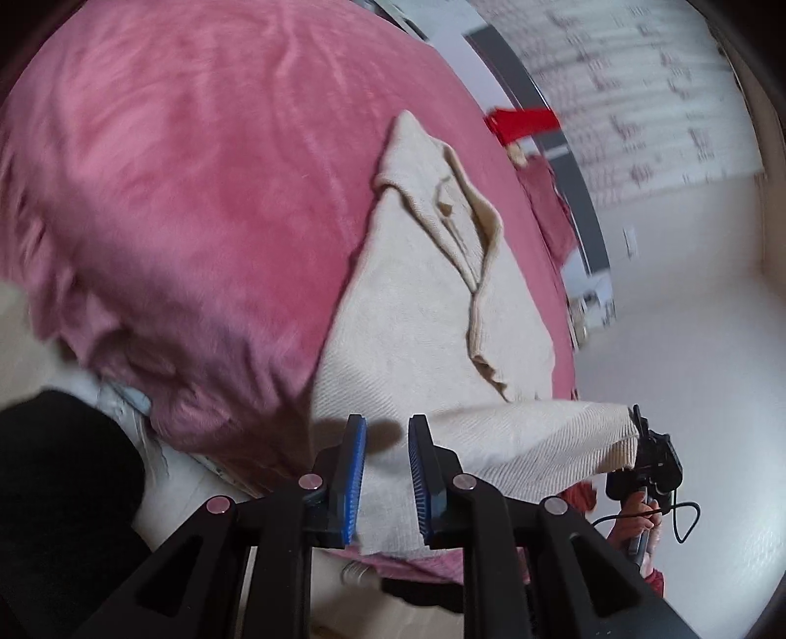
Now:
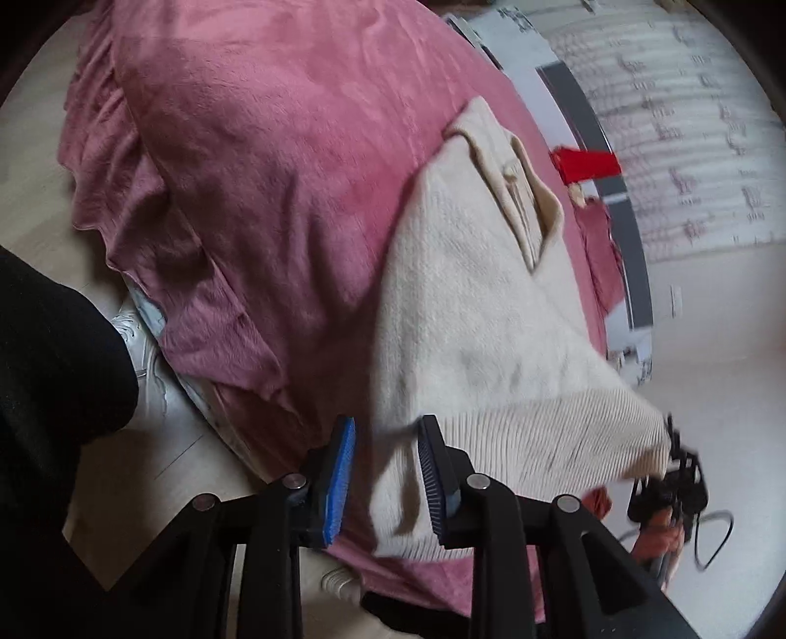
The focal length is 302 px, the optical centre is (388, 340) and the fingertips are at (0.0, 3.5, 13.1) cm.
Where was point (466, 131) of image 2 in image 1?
[395, 181]
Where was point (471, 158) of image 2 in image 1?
[403, 207]
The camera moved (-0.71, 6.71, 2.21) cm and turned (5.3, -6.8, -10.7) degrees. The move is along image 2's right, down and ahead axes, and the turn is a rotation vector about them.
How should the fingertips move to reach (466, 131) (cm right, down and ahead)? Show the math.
Same point in image 1: (395, 181)
Lens distortion: too large to triangulate
Depth by eye ≈ 18.9 cm
Right of the camera ≈ 6.1 cm
Down from the camera ≈ -16.4 cm
From the fingertips = (right, down, depth) - fingertips = (6.1, -16.4, 18.9) - (0.0, 3.5, 13.1) = (6.1, -19.9, 5.8) cm
Between the fingers? no
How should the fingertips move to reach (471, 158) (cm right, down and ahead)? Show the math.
Same point in image 1: (403, 207)
Lens distortion: too large to triangulate
Depth by eye ≈ 19.2 cm
Right of the camera ≈ 6.3 cm
Down from the camera ≈ -13.8 cm
From the fingertips = (right, down, depth) - fingertips = (6.3, -13.8, 19.2) - (0.0, 3.5, 13.1) = (6.3, -17.3, 6.1) cm
Between the fingers? no
